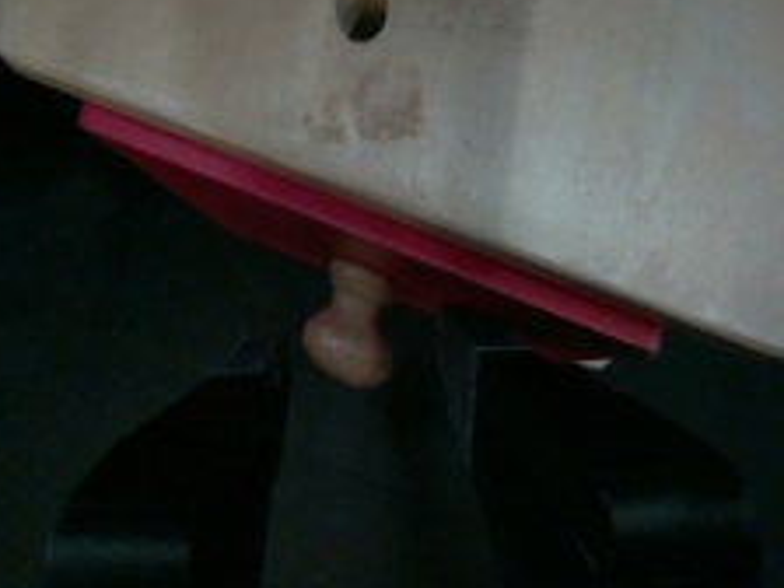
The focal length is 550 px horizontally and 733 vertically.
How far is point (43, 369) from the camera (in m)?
0.23
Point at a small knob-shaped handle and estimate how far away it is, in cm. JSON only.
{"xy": [351, 344], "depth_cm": 14.0}
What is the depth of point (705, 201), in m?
0.08
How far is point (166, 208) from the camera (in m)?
0.23
